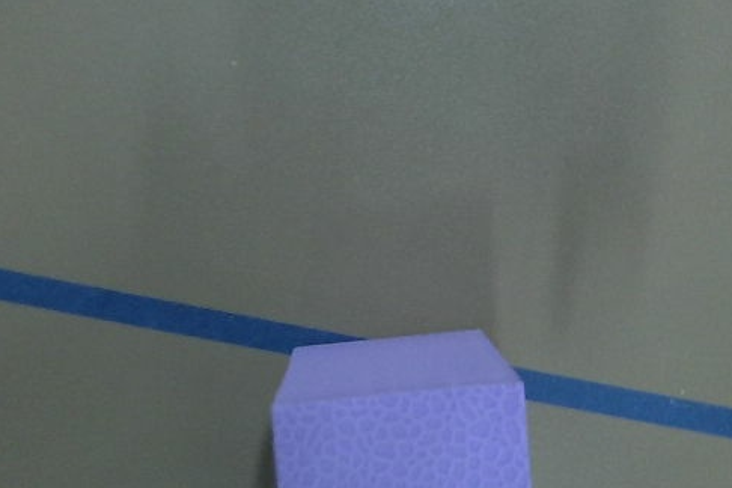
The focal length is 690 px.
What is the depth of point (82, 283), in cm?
22.2
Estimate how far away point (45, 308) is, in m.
0.22
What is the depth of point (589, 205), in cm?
23.0
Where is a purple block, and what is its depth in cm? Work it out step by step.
Location: (402, 445)
Opposite edges: (279, 486), (527, 469)
Span in pixels = √((527 - 279)² + (486 - 469)²) = 249 px
Physical span ≈ 5.7 cm
Depth = focal length × physical span / span in pixels = 690 × 5.7 / 249 = 15.8 cm
